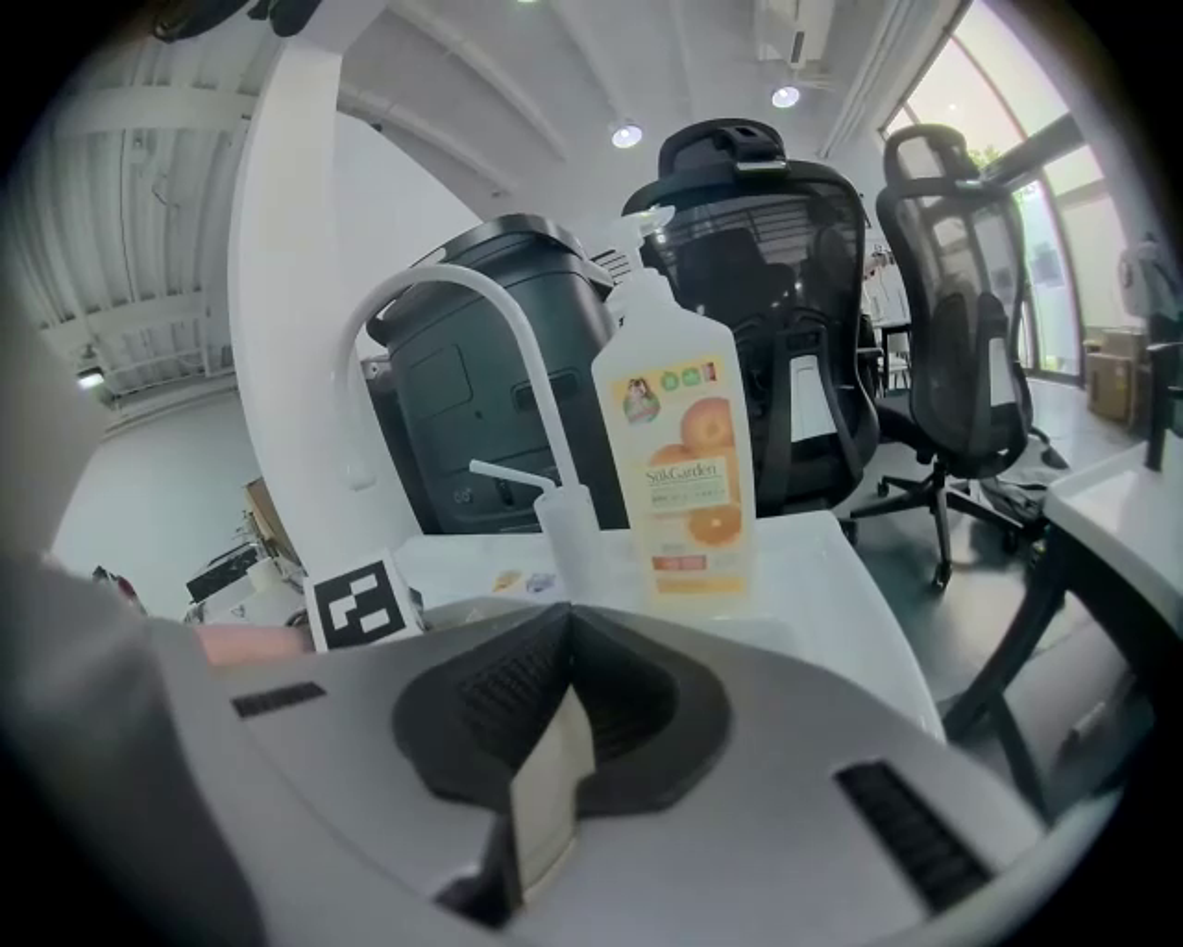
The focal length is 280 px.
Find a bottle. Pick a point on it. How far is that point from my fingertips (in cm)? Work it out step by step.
Where the fingertips would meet: pixel (562, 603), depth ≈ 10.7 cm
Bottle: pixel (668, 376), depth ≈ 16.5 cm
Forward = object depth − fingertip depth = 16.5 − 10.7 = 5.8 cm
Right of the fingertips ≈ 6.2 cm
Down from the fingertips ≈ -11.3 cm
Total distance = √(forward² + right² + down²) = √(5.8² + 6.2² + (-11.3)²) = 14.1 cm
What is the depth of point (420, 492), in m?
0.659
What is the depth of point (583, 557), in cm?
25.8
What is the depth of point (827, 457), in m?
0.464
